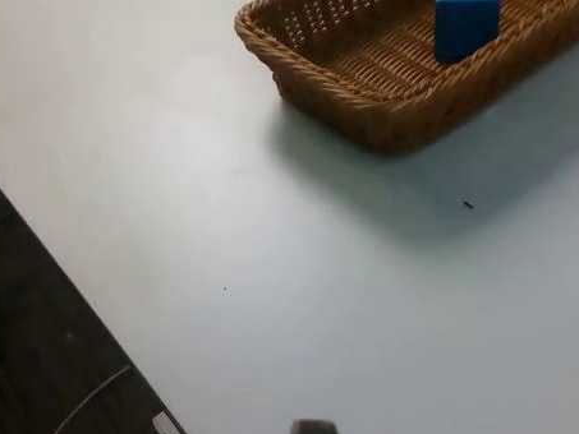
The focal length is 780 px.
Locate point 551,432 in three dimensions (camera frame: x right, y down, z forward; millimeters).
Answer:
(142, 117, 418)

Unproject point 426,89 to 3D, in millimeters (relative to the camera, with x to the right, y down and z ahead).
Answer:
(92, -85, 532)

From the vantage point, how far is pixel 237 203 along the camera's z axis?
57.6 centimetres

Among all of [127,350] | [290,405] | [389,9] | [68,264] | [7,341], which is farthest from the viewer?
[7,341]

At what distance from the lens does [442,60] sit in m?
0.651

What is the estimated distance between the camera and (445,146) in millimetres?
595

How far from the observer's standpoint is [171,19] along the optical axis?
0.770 metres

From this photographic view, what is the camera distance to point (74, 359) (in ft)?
4.953

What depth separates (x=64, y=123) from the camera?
26.44 inches

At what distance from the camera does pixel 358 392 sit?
449 mm

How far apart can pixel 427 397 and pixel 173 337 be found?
0.539 feet

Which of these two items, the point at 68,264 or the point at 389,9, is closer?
the point at 68,264

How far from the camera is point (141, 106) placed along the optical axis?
67.6 centimetres

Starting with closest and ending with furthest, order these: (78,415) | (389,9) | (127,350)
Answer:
(127,350), (389,9), (78,415)

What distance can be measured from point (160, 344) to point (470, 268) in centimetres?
20.6

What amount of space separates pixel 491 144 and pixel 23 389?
1163mm

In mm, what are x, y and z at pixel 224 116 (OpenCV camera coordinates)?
(-54, -83, 653)

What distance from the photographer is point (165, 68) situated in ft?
2.339

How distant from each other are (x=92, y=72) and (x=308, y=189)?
0.868ft

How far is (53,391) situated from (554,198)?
3.821 feet

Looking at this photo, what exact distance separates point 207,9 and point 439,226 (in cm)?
36.5

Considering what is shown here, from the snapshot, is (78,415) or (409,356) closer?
(409,356)

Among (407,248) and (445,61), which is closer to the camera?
(407,248)
